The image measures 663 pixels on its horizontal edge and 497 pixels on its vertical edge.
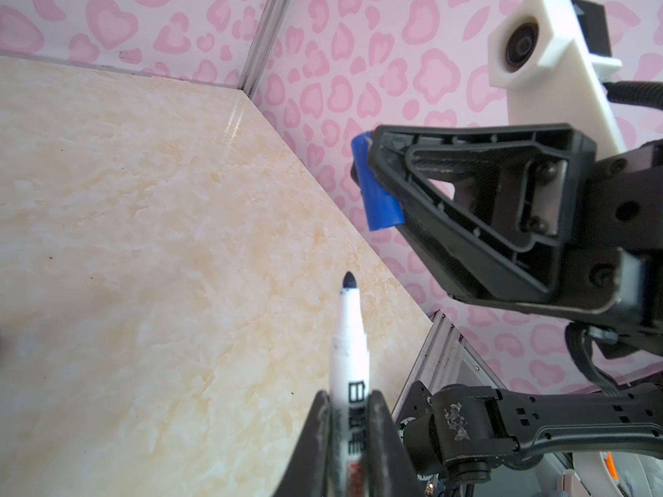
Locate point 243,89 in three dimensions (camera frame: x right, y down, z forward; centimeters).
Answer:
(-22.6, -38.8, 74.0)

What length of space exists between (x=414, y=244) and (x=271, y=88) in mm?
745

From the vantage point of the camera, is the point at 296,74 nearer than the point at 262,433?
No

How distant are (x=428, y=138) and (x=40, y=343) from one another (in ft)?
1.162

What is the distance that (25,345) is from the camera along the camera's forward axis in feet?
0.842

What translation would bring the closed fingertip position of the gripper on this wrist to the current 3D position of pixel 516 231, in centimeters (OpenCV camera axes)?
(6.6, -5.7, 0.8)

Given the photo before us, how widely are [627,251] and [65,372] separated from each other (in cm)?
38.7

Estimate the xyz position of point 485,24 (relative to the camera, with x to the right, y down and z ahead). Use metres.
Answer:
(0.263, -0.358, 0.459)

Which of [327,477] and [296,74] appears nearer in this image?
[327,477]

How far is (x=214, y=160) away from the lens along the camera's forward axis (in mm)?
517

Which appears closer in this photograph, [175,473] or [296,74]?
[175,473]

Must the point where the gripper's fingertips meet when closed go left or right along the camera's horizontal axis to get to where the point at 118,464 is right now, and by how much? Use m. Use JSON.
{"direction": "left", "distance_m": 0.182}

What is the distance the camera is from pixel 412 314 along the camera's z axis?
58.3 cm

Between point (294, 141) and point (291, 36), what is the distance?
0.717 ft

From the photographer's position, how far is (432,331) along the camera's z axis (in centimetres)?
58.5

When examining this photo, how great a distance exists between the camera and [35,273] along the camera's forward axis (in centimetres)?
28.9

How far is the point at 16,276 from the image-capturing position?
280 millimetres

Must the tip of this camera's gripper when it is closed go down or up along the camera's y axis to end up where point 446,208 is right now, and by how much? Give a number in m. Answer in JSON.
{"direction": "up", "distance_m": 0.065}

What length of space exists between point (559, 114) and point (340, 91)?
58.2 centimetres

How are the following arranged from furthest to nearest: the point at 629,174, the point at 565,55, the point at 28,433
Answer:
the point at 28,433 → the point at 565,55 → the point at 629,174

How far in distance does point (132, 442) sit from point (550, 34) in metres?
0.395

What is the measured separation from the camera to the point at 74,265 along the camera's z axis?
1.017 feet

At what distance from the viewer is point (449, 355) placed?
570mm

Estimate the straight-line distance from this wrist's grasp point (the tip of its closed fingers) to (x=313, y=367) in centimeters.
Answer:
31.6

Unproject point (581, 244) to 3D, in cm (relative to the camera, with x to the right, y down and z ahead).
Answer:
(9.4, -0.2, 9.9)

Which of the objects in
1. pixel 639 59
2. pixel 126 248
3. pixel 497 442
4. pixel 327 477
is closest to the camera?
pixel 327 477

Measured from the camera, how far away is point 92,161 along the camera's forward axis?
1.276 ft
